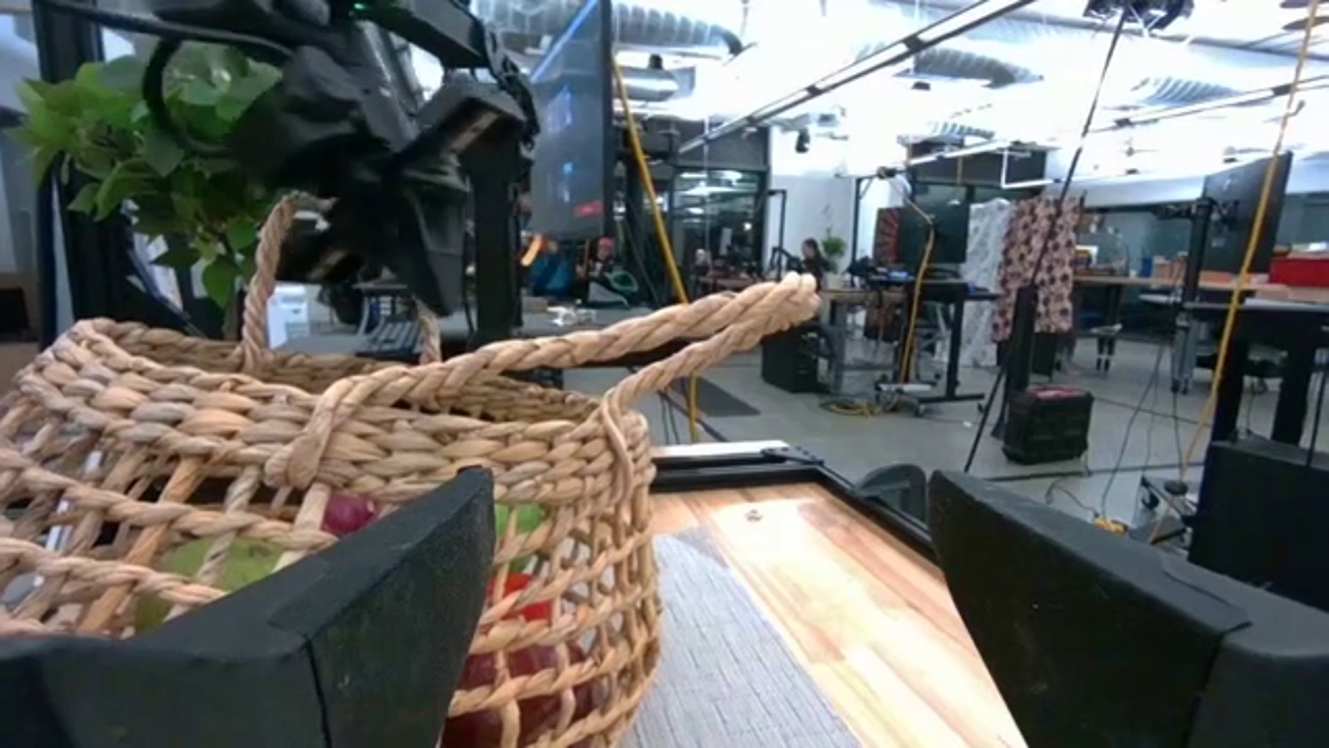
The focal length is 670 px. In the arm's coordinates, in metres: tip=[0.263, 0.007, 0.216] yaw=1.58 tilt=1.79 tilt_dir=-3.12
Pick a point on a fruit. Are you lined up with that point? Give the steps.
Fruit: at (252, 557)
Spot straight below the gripper: below the picture
Error right in the picture ≈ -0.134 m
Error up in the picture ≈ 0.086 m
Picture right, in the arm's axes = (cos(yaw), sin(yaw)) = (cos(1.58), sin(1.58)) = (-0.009, 1.000)
Picture up, in the arm's axes = (-sin(yaw), cos(yaw)) = (-1.000, -0.009)
Move = error right * picture right + error up * picture up = -0.134 * (-0.009, 1.000) + 0.086 * (-1.000, -0.009) = (-0.085, -0.135) m
Target = tip + move = (0.263, 0.007) + (-0.085, -0.135) = (0.178, -0.128) m
Distance to move = sqrt((-0.085)^2 + (-0.135)^2) = 0.160 m
Lined up (within 0.02 m)? 0.160 >= 0.02, so no
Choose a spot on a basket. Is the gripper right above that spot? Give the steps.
Basket: at (181, 439)
Spot straight below the gripper: below the picture
Error right in the picture ≈ -0.162 m
Error up in the picture ≈ 0.099 m
Picture right, in the arm's axes = (cos(yaw), sin(yaw)) = (cos(1.58), sin(1.58)) = (-0.009, 1.000)
Picture up, in the arm's axes = (-sin(yaw), cos(yaw)) = (-1.000, -0.009)
Move = error right * picture right + error up * picture up = -0.162 * (-0.009, 1.000) + 0.099 * (-1.000, -0.009) = (-0.098, -0.163) m
Target = tip + move = (0.263, 0.007) + (-0.098, -0.163) = (0.165, -0.156) m
Distance to move = sqrt((-0.098)^2 + (-0.163)^2) = 0.190 m
Lined up (within 0.02 m)? 0.190 >= 0.02, so no
